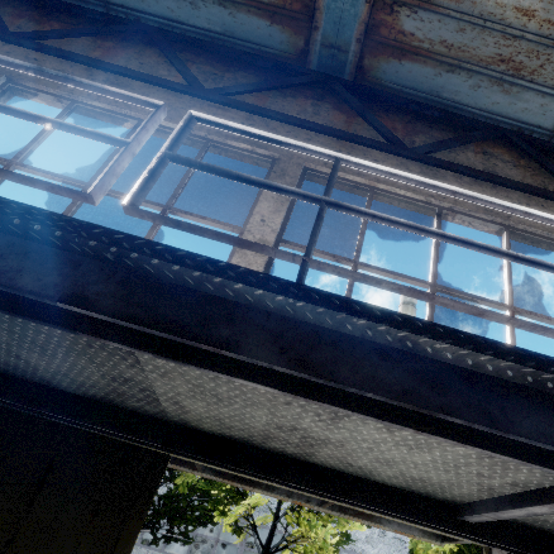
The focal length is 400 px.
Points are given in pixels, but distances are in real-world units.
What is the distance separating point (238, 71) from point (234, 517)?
53.2 ft

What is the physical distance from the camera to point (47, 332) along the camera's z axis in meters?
2.09

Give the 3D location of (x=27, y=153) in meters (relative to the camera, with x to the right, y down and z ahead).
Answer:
(-2.91, -1.44, 5.09)

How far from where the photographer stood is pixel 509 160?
5.80 metres

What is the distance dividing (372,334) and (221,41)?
263 inches

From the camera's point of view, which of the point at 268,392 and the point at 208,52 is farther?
the point at 208,52

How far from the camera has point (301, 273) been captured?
1.30 metres

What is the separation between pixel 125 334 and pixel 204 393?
0.92 metres

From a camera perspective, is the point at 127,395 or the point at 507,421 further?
the point at 127,395

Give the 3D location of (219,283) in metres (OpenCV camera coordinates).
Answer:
(-0.17, 0.02, 1.26)

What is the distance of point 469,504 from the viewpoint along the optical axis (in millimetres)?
2639

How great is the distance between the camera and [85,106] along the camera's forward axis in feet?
18.6

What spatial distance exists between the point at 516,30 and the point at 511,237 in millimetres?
2698

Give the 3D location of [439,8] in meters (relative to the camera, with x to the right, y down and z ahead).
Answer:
(2.17, -3.54, 5.29)

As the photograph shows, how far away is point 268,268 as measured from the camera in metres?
4.41

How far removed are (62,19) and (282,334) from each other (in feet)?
24.6

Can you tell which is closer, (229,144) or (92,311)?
(92,311)

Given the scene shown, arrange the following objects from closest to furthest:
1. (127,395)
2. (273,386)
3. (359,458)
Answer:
(273,386), (359,458), (127,395)

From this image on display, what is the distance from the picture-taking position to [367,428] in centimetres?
197

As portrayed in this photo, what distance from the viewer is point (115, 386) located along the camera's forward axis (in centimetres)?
261

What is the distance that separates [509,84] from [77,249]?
6491 millimetres

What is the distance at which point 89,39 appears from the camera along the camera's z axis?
639 cm

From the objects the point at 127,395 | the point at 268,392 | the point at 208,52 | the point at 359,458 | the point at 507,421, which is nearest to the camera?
the point at 507,421
